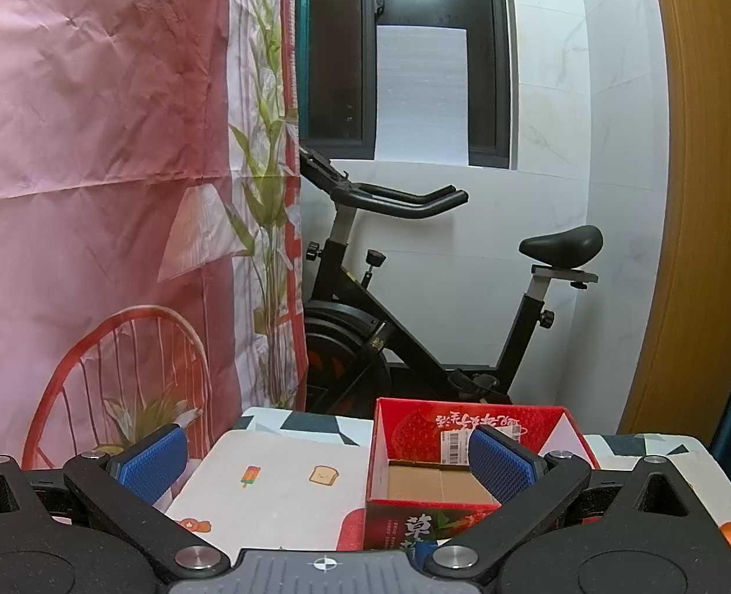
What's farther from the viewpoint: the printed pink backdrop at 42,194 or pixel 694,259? pixel 694,259
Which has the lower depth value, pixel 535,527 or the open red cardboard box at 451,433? pixel 535,527
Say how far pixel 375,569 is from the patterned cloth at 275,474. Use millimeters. 646 mm
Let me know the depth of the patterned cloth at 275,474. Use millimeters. 638 mm
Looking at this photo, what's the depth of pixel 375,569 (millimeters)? 55 mm
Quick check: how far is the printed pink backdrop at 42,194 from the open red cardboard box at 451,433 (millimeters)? 617 mm
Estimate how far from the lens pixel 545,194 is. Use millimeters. 1357 mm
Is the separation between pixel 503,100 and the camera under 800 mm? no
